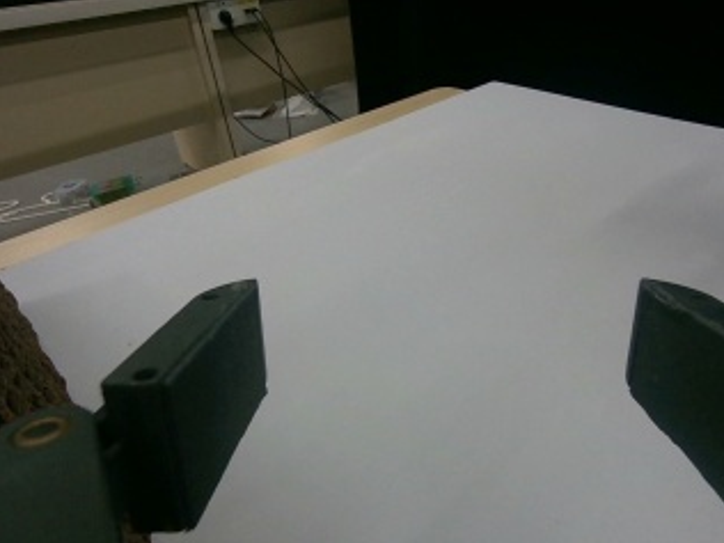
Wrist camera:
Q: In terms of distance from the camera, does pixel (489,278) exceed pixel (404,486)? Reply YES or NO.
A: YES
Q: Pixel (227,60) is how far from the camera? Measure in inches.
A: approx. 60.8 inches
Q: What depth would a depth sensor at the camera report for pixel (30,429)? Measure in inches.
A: approx. 2.6 inches
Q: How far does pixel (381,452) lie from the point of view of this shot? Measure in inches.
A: approx. 9.1 inches
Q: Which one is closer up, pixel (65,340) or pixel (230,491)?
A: pixel (230,491)
